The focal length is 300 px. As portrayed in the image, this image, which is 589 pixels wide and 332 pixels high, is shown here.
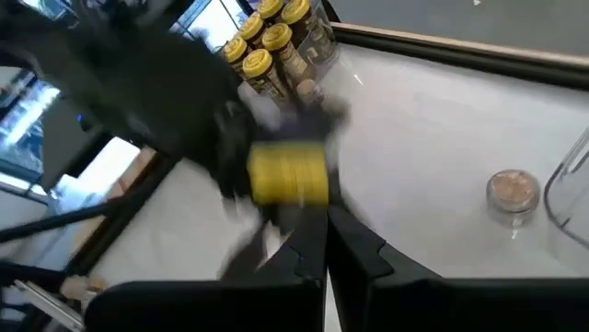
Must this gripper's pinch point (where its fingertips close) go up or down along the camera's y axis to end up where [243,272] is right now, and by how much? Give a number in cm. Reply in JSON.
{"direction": "down", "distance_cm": 5.0}

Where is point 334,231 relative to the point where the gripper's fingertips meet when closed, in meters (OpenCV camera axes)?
(-0.001, 0.000, -0.025)

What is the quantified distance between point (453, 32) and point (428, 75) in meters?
1.36

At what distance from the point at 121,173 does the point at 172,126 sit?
2.397 feet

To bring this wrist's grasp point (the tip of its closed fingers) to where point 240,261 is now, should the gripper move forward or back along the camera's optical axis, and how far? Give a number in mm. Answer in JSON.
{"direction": "forward", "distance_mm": 91}

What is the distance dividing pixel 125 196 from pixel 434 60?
2.109 ft

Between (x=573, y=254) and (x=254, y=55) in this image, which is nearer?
(x=573, y=254)

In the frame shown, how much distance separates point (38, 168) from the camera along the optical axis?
9.021 feet

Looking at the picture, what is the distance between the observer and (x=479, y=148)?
1.131 feet

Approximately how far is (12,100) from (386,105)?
3.22 metres

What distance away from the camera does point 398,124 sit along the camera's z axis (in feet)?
1.36

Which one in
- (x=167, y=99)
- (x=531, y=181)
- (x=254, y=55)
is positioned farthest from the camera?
(x=254, y=55)

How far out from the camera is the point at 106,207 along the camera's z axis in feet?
2.01

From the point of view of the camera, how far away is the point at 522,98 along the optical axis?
345 mm

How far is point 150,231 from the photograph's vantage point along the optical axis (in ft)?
1.96

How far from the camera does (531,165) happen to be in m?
0.31

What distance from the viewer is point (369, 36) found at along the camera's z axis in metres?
0.51

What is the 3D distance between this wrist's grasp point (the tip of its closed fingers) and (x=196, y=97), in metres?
0.10

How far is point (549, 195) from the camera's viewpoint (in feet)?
0.95

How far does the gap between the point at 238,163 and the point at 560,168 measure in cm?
31.4

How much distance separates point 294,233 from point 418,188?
0.31m

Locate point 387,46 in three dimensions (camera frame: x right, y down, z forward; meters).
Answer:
(0.142, -0.194, 0.480)

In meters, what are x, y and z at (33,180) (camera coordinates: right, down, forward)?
(-2.485, 0.125, 2.764)

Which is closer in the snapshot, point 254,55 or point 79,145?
point 254,55

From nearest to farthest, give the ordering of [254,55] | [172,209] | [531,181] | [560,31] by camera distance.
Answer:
1. [531,181]
2. [254,55]
3. [172,209]
4. [560,31]

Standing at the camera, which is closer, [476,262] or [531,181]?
[531,181]

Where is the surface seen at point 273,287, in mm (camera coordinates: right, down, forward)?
(-3, 14, 35)
